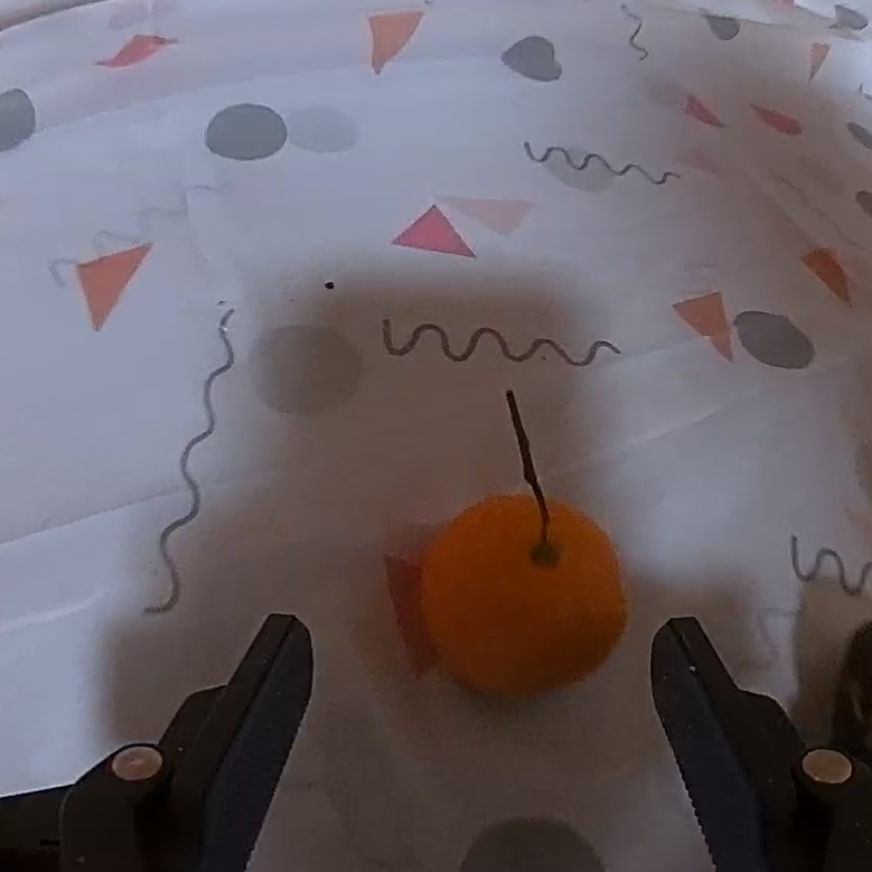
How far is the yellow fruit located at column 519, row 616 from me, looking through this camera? 11.9 cm
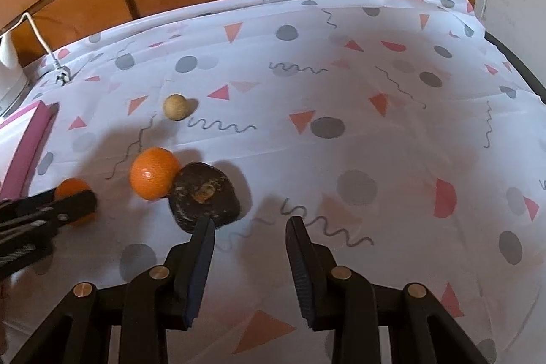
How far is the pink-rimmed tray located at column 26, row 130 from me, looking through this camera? 24.0 cm
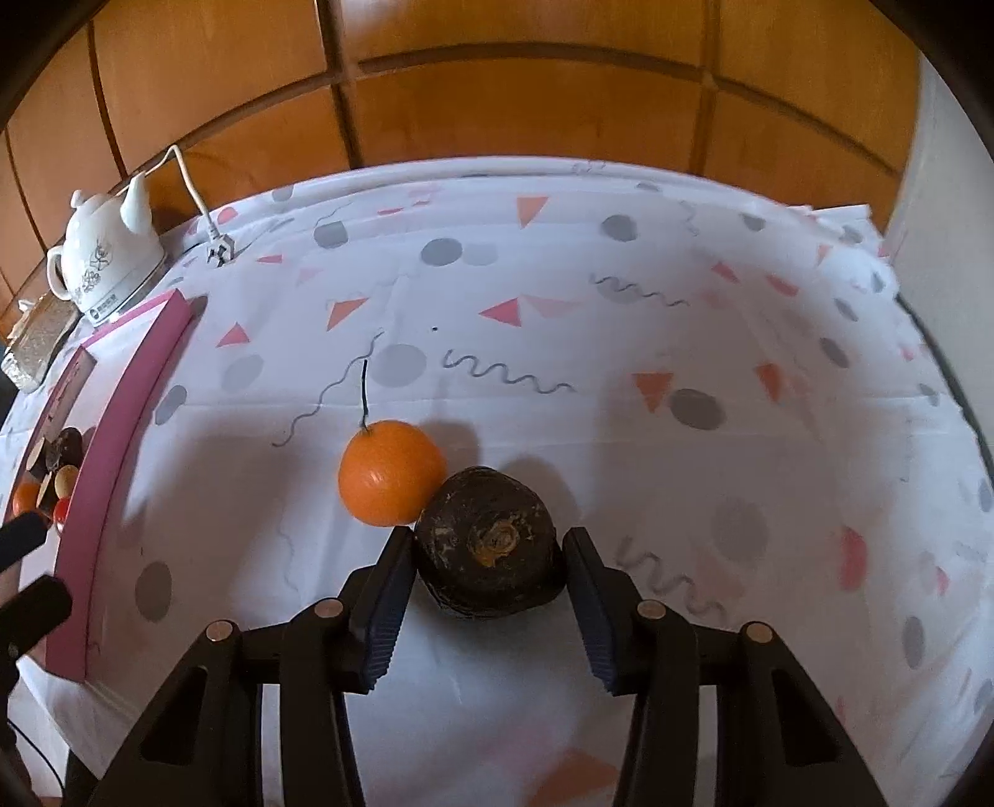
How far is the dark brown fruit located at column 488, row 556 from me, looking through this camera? 10.7 cm
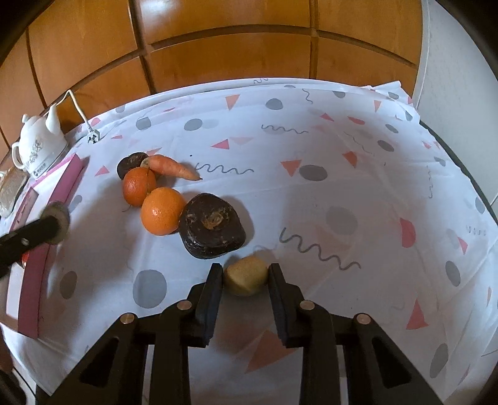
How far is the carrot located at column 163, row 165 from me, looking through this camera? 17.5 cm
